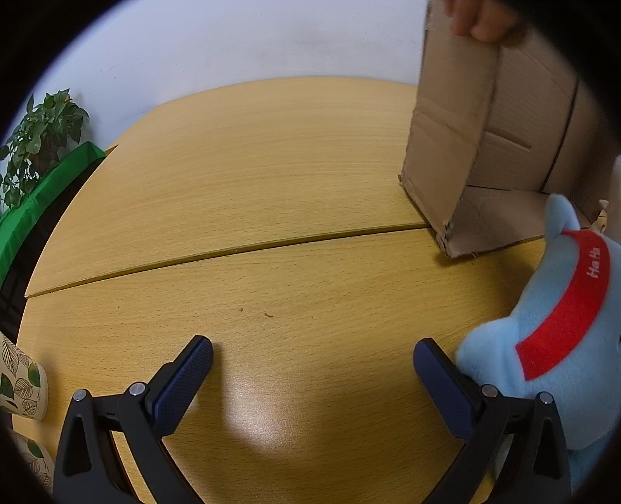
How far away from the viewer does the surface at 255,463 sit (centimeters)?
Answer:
Approx. 8.1 centimeters
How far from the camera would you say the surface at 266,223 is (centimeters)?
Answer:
Approx. 16.8 centimeters
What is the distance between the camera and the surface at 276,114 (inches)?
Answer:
Approx. 12.4 inches
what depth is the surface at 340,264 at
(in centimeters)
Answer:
Approx. 14.6 centimeters
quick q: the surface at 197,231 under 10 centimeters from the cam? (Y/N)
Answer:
N
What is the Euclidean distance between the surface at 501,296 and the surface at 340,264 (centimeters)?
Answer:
Approx. 12.3 centimeters
